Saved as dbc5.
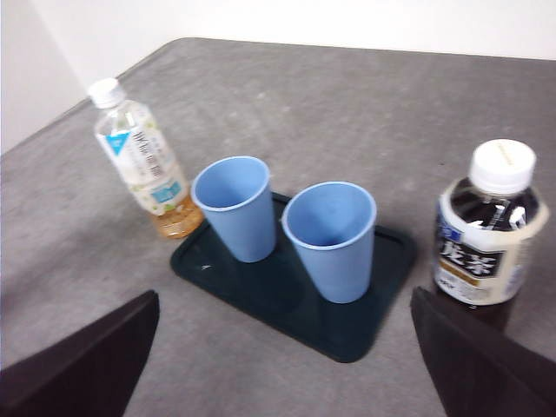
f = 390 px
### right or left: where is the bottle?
left

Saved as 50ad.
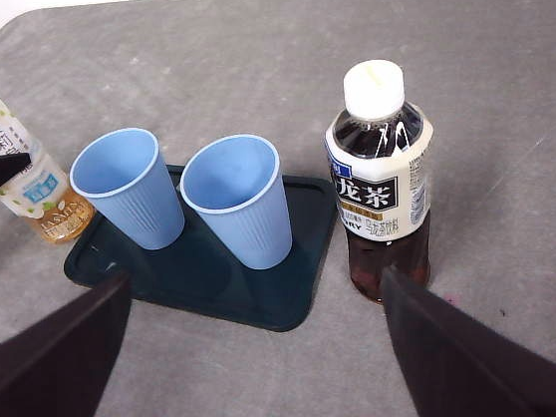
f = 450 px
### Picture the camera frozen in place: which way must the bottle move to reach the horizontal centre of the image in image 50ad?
left

